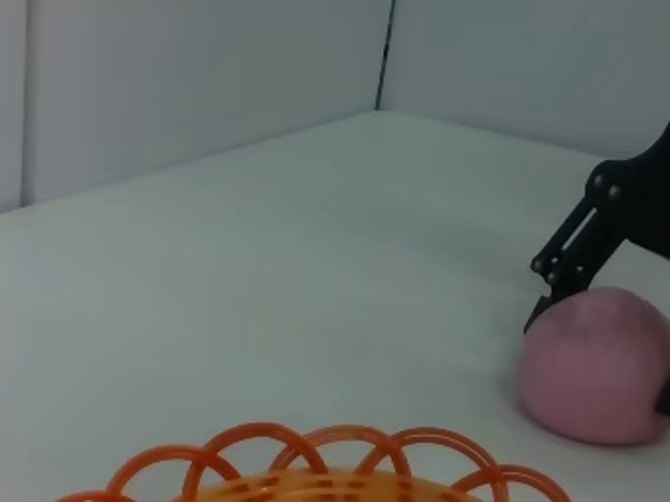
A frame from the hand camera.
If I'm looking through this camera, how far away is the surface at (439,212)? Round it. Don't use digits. Twenty-six inches.
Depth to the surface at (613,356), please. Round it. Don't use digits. Sixteen inches.
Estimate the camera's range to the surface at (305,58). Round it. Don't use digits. Thirty inches.
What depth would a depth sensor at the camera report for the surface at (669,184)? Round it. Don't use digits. Sixteen inches.
